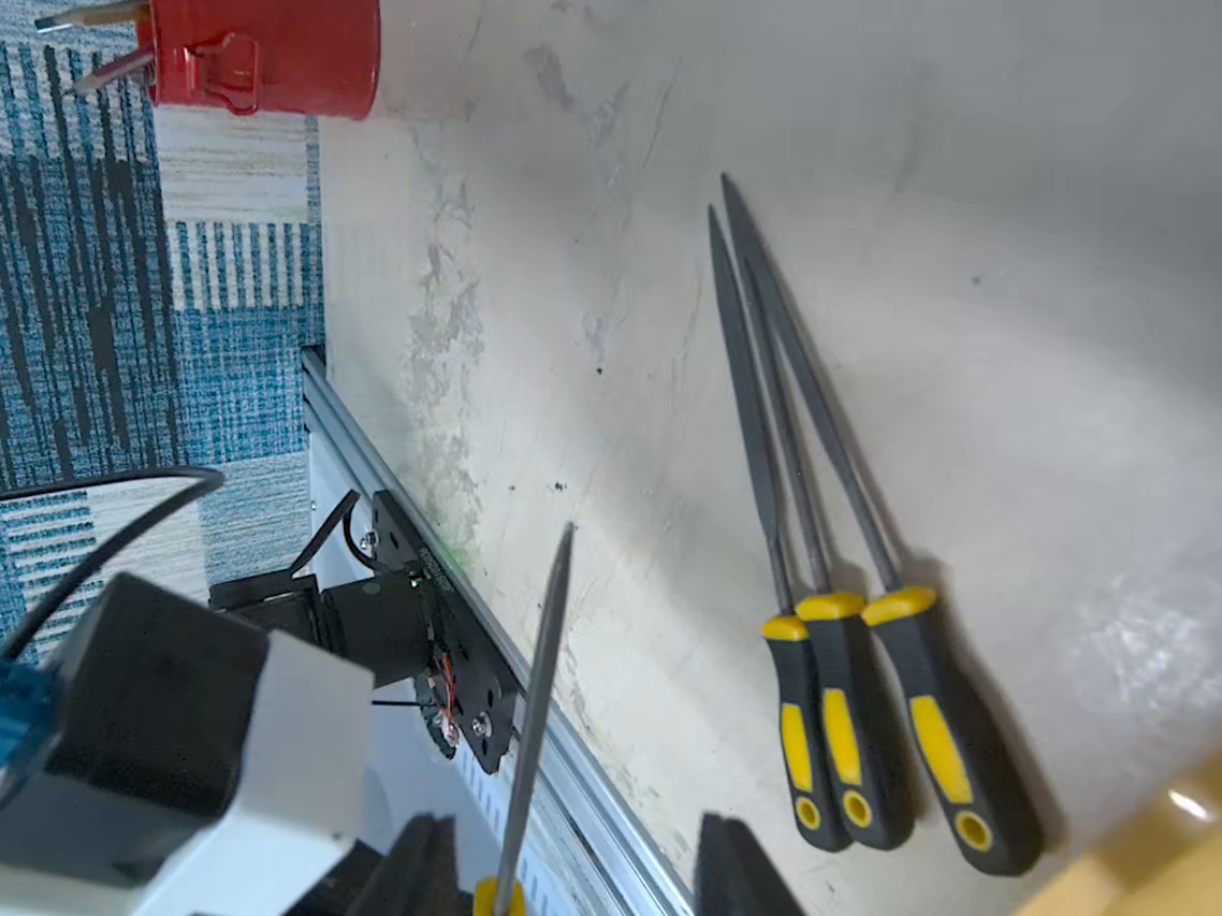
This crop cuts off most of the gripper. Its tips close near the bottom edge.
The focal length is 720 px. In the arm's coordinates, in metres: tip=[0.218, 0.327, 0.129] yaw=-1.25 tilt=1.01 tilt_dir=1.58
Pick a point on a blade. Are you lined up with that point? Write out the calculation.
Blade: at (724, 269)
Going straight down, the gripper lands at: (1033, 637)
Error right in the image ≈ -0.095 m
Error up in the image ≈ 0.077 m
Image right, in the arm's axes = (cos(yaw), sin(yaw)) = (cos(-1.25), sin(-1.25)) = (0.315, -0.949)
Image up, in the arm's axes = (-sin(yaw), cos(yaw)) = (0.949, 0.315)
Move = error right × image right + error up × image up = -0.095 × (0.315, -0.949) + 0.077 × (0.949, 0.315) = (0.043, 0.114) m
New position = tip + move = (0.218, 0.327) + (0.043, 0.114) = (0.261, 0.441) m
Distance to move = √(0.043² + 0.114²) = 0.122 m
Lined up (within 0.02 m)? 0.122 ≥ 0.02, so no
